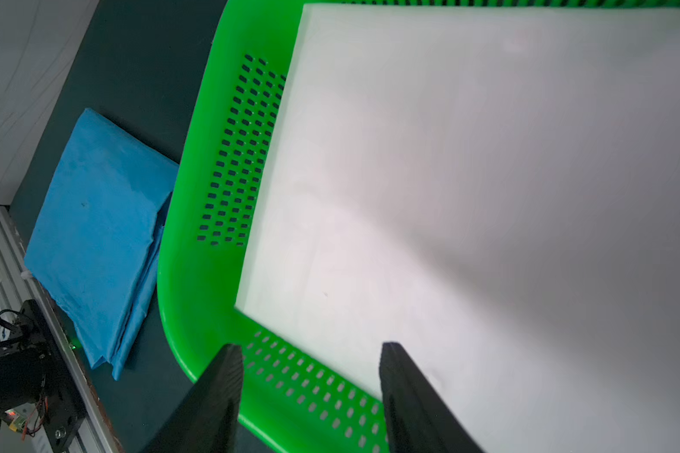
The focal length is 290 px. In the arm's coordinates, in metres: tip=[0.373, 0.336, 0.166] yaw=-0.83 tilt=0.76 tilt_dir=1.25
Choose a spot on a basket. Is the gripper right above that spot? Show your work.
Basket: pixel (317, 419)
Where the gripper would land: (358, 321)
Gap right in the image ≈ -0.019 m
Gap up in the image ≈ -0.046 m
Image right, in the arm's axes = (cos(yaw), sin(yaw)) = (cos(-0.83), sin(-0.83)) = (0.675, -0.738)
Image up, in the arm's axes = (-sin(yaw), cos(yaw)) = (0.738, 0.675)
Move = gap right · image right + gap up · image up = -0.019 · (0.675, -0.738) + (-0.046) · (0.738, 0.675) = (-0.047, -0.017) m
Goal = tip + move = (0.373, 0.336) + (-0.047, -0.017) = (0.326, 0.319) m
Distance to move = √((-0.047)² + (-0.017)²) = 0.050 m
Lined up (within 0.02 m)? 0.050 ≥ 0.02, so no
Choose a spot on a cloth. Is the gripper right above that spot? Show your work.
Cloth: pixel (96, 240)
Where the gripper would land: (358, 321)
Gap right in the image ≈ -0.335 m
Gap up in the image ≈ 0.050 m
Image right, in the arm's axes = (cos(yaw), sin(yaw)) = (cos(-0.83), sin(-0.83)) = (0.675, -0.738)
Image up, in the arm's axes = (-sin(yaw), cos(yaw)) = (0.738, 0.675)
Move = gap right · image right + gap up · image up = -0.335 · (0.675, -0.738) + 0.050 · (0.738, 0.675) = (-0.189, 0.281) m
Goal = tip + move = (0.373, 0.336) + (-0.189, 0.281) = (0.184, 0.617) m
Distance to move = √((-0.189)² + 0.281²) = 0.339 m
Lined up (within 0.02 m)? 0.339 ≥ 0.02, so no
